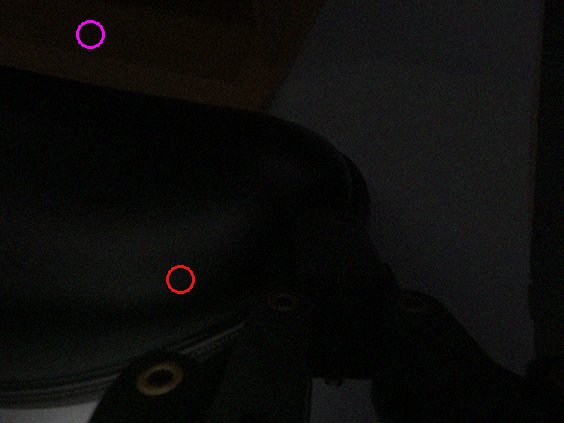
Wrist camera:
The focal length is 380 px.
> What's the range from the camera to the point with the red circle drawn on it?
10.7 centimeters
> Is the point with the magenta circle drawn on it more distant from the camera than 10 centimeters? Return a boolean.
true
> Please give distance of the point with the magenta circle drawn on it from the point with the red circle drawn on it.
19.3 centimeters
